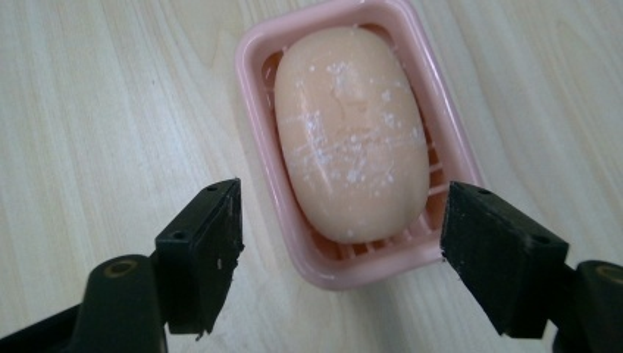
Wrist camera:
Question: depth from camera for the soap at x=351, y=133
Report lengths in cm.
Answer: 12.3 centimetres

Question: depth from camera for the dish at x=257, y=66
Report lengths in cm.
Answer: 14.2 centimetres

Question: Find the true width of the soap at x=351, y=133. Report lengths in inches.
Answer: 2.3 inches

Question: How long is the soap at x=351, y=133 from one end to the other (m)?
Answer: 0.091 metres

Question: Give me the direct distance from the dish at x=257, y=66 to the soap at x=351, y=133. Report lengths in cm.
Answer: 5.4 centimetres

